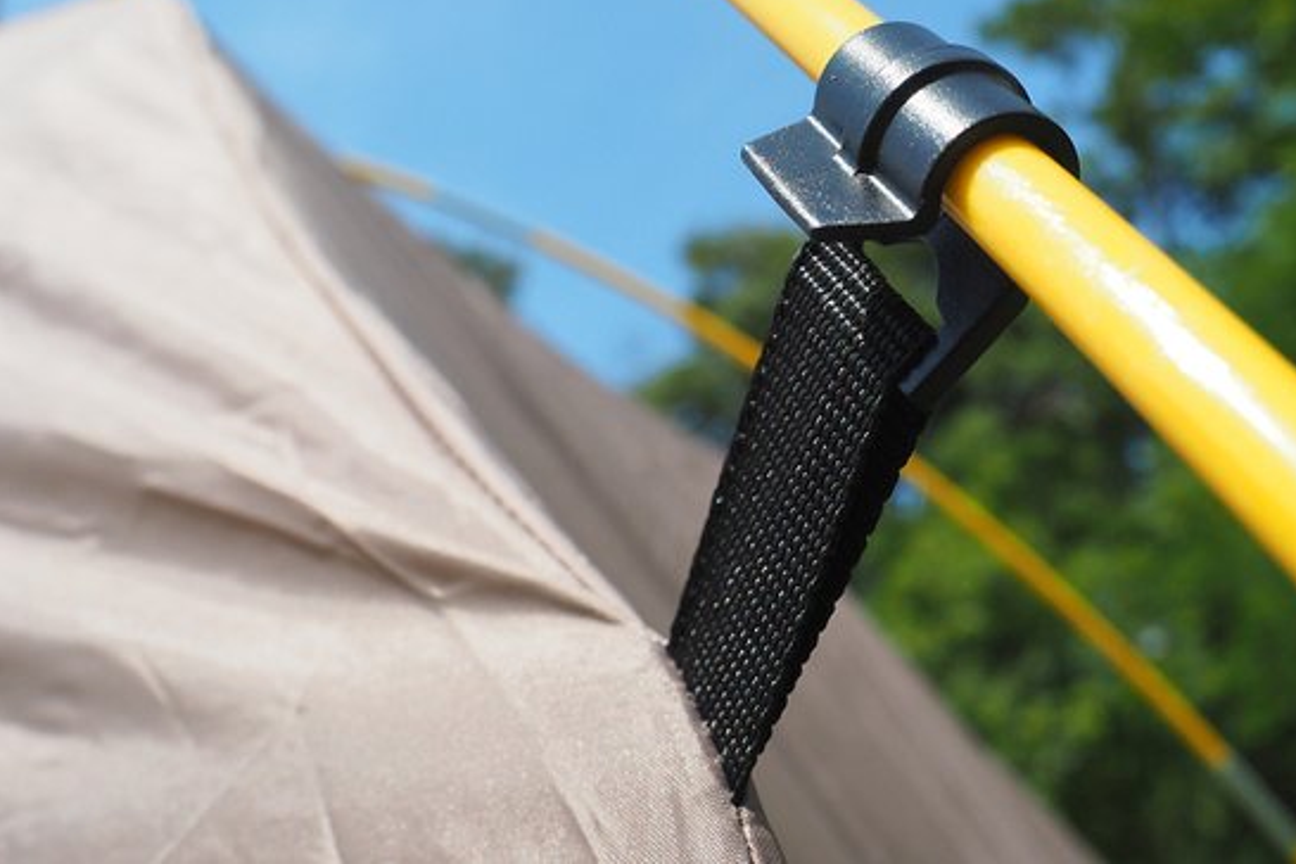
Input: Which of the black plastic clip and point 51,407 is at the greater distance from the camera?
Output: Point 51,407
Input: Tell me the distance from the viewpoint to the black webbing strap.
Output: 0.252 m
Input: How far is the black webbing strap near 798,494 from the black plastic clip near 905,169?
Output: 0.036 m
Input: Camera-wise, point 124,312 or point 115,653, which is closer?
Output: Point 115,653
Input: dist point 51,407 to point 115,653?
Output: 0.045 m
